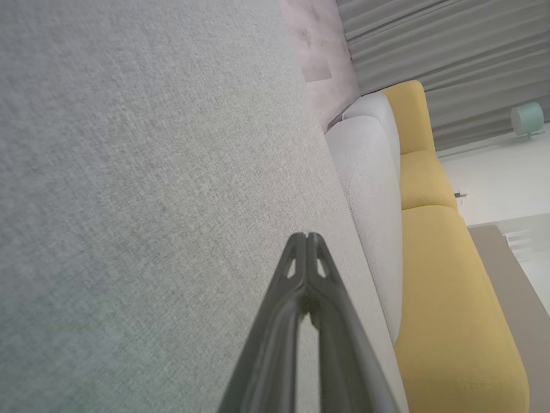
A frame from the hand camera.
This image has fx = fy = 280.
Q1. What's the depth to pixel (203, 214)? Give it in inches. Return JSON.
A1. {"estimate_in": 6.9}

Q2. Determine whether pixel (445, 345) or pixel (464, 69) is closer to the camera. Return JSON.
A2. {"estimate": "pixel (445, 345)"}

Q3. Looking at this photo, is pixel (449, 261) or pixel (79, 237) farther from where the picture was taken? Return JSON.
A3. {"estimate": "pixel (449, 261)"}

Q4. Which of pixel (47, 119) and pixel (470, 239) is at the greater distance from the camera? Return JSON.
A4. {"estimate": "pixel (470, 239)"}

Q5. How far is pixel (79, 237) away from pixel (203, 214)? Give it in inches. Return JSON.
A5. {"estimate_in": 2.6}

